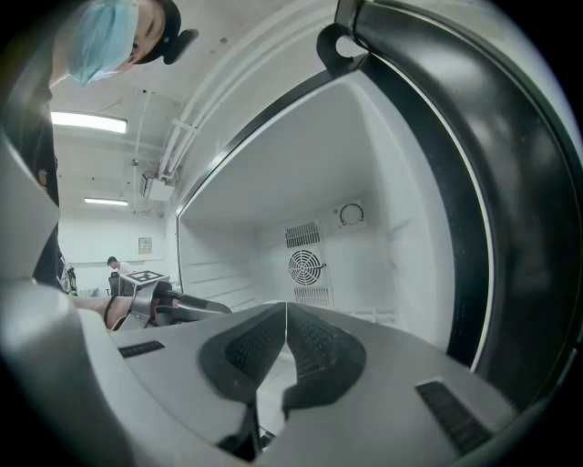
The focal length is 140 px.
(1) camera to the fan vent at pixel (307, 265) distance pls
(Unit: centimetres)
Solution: 29.4
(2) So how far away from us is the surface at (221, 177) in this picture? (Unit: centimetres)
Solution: 15.8
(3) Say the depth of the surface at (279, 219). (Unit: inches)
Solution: 13.9
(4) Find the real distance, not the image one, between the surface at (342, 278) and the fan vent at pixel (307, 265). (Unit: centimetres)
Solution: 7.8
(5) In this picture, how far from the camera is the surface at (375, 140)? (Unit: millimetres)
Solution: 77
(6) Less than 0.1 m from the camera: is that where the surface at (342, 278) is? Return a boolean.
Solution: False
